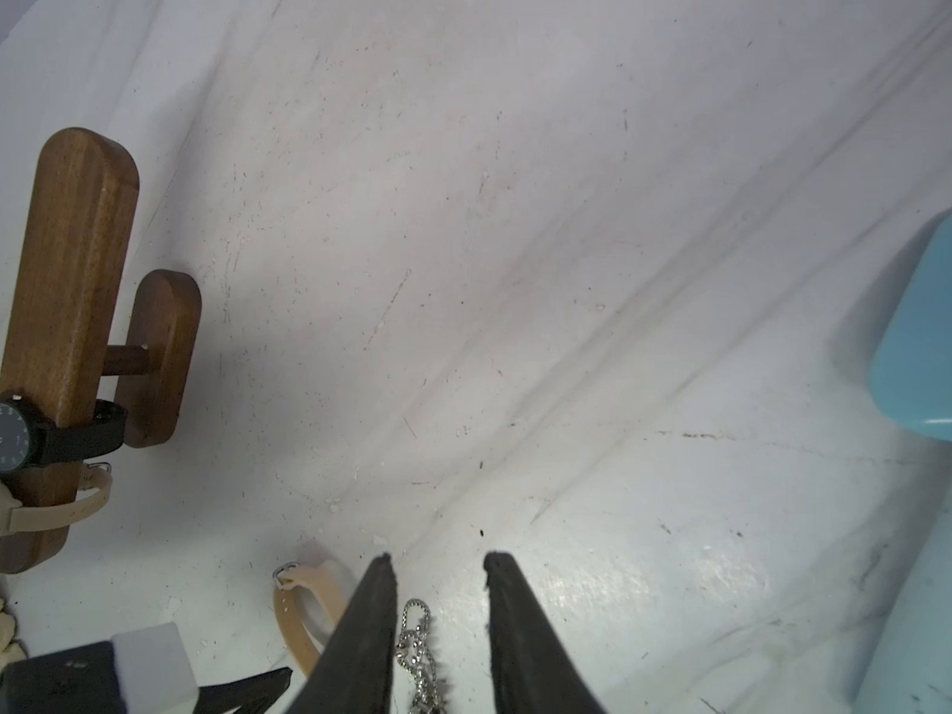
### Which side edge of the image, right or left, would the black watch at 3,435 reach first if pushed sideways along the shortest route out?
Left.

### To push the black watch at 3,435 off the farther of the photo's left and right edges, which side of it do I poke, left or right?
Left.

